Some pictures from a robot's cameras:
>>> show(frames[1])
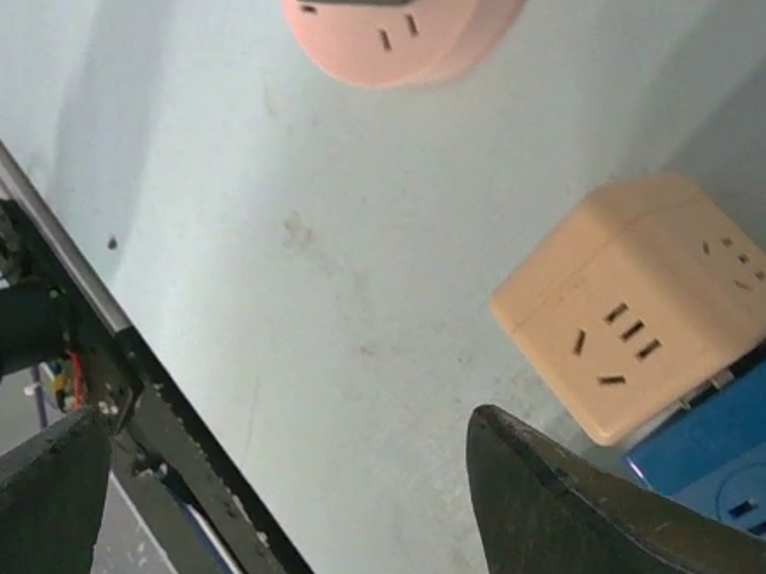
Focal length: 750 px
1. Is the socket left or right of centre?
right
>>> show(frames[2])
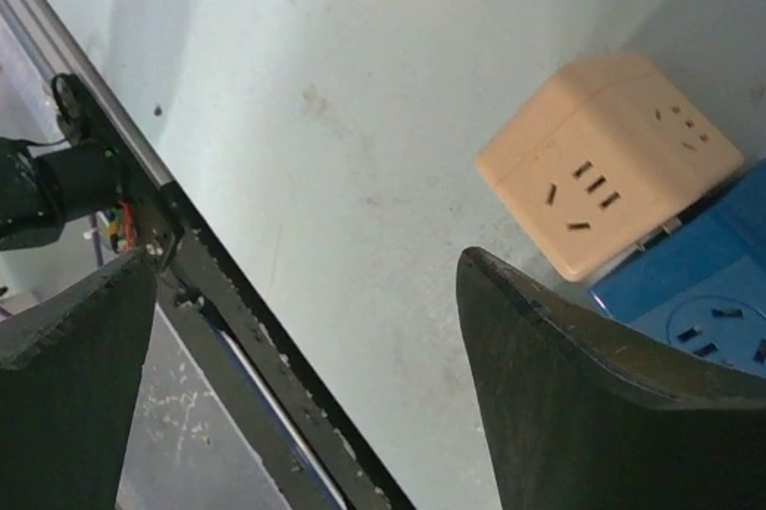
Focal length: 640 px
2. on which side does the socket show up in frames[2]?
right
